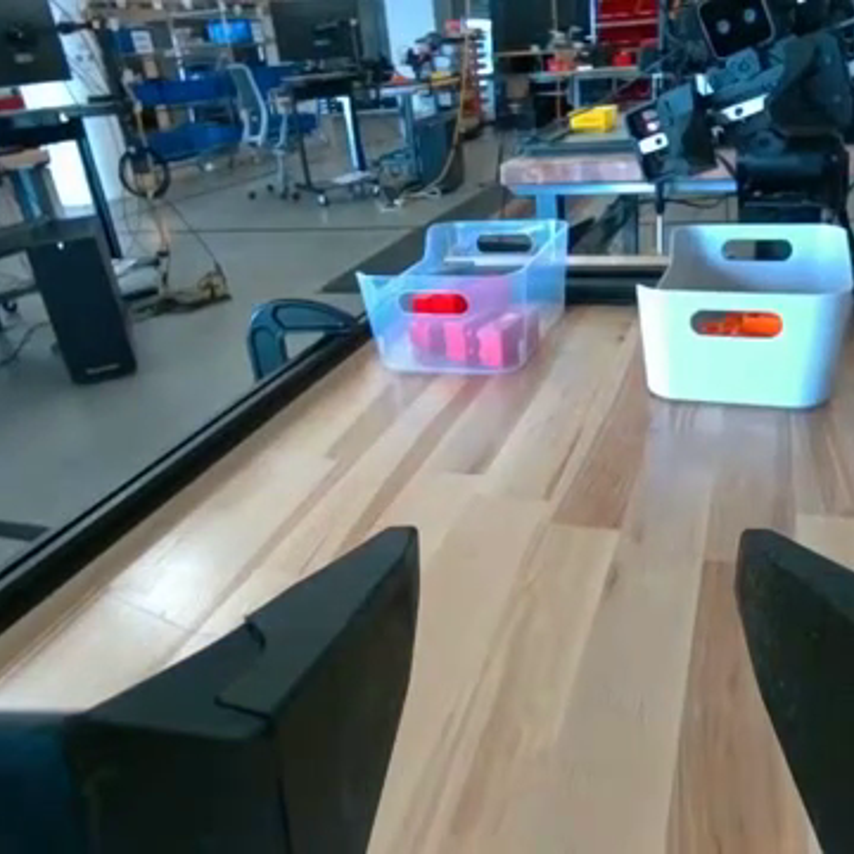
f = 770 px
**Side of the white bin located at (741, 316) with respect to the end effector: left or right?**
right

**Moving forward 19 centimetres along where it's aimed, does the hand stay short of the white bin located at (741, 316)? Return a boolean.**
true

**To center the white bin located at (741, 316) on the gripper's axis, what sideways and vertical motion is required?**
right: 13.0 centimetres / down: 4.3 centimetres

